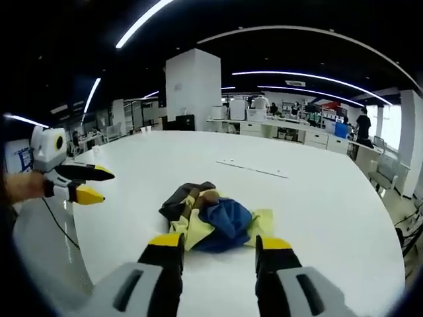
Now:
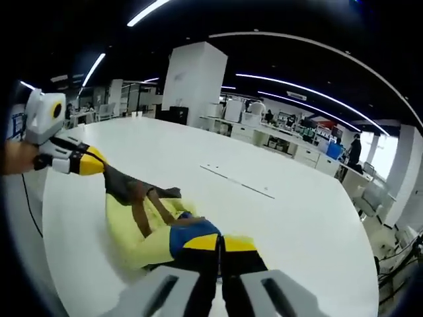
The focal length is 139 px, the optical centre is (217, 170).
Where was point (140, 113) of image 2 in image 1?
[149, 127]
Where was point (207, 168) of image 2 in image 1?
[223, 162]
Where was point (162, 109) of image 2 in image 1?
[169, 120]
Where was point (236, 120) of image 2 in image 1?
[242, 118]
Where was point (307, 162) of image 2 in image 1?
[317, 145]
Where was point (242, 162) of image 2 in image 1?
[254, 153]
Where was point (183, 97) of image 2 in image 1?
[186, 105]
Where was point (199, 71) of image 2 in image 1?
[197, 78]
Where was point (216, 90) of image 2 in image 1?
[217, 93]
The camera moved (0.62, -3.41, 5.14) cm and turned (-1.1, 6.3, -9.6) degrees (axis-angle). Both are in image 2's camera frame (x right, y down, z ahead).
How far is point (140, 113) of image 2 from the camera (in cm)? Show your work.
Same point in image 1: (149, 127)
Lens distortion: too large to triangulate
Estimated depth ~ 145.0 cm
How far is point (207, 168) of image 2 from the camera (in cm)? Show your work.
Same point in image 1: (223, 162)
Lens distortion: small
Corrected for the turn = (223, 162) rotated by (1.1, -6.3, 9.6) degrees = (209, 159)
Parallax in y = 159 - 168 = -9 px, too small to triangulate
Estimated depth ~ 51.9 cm
